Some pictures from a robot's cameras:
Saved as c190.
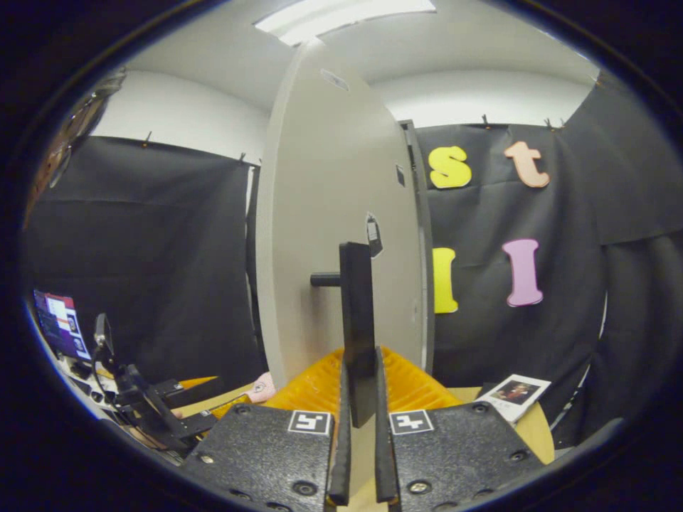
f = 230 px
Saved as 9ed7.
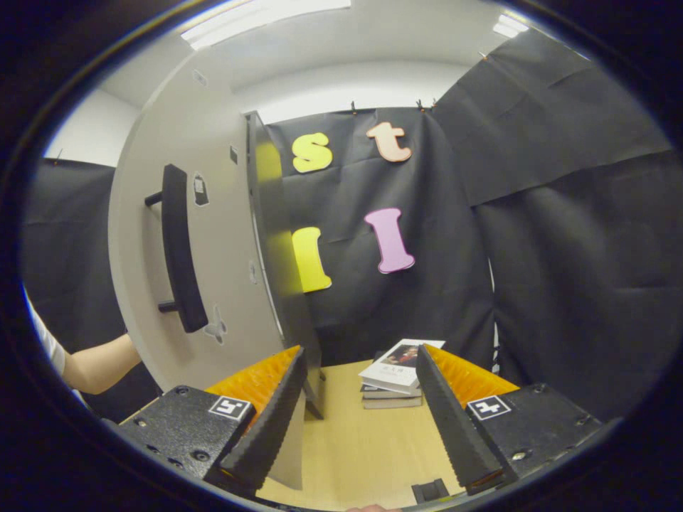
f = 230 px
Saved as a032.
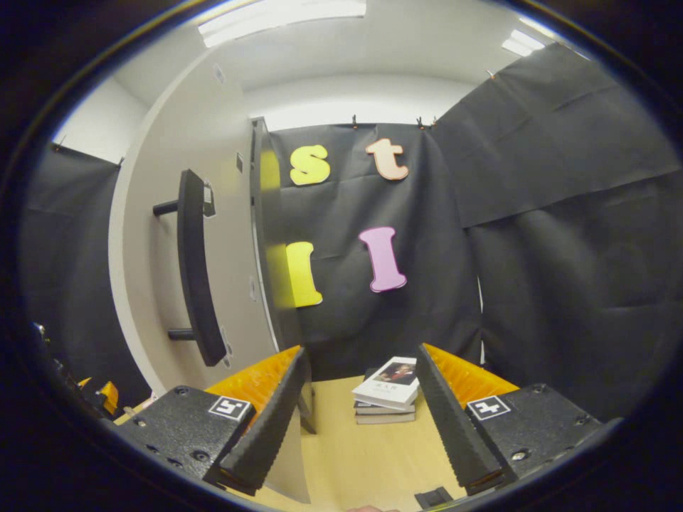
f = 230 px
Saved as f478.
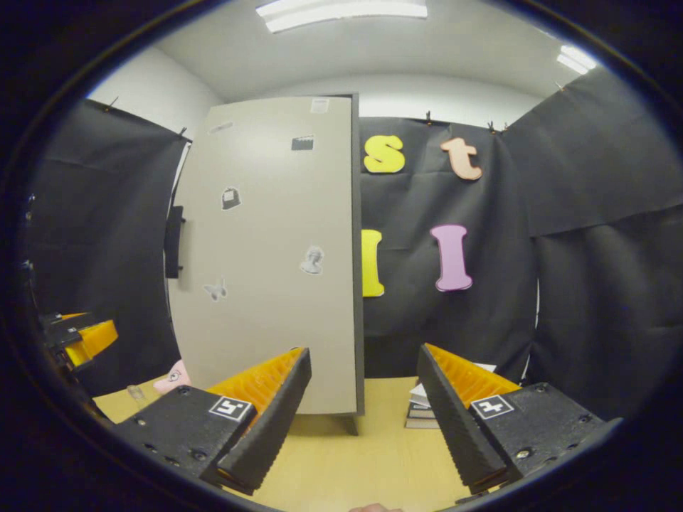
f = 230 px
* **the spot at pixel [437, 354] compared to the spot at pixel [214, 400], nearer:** The spot at pixel [214, 400].
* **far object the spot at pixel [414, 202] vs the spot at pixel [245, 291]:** The spot at pixel [414, 202].
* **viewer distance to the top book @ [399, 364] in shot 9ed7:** 602 mm.
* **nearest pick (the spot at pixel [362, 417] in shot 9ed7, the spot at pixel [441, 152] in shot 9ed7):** The spot at pixel [362, 417] in shot 9ed7.
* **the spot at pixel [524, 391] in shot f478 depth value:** 56 mm.
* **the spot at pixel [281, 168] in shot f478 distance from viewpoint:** 333 mm.
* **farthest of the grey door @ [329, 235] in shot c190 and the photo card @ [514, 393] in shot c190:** The photo card.
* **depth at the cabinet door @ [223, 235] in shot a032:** 303 mm.
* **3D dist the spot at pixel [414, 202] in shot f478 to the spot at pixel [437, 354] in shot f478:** 931 mm.
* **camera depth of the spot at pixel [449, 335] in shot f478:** 852 mm.
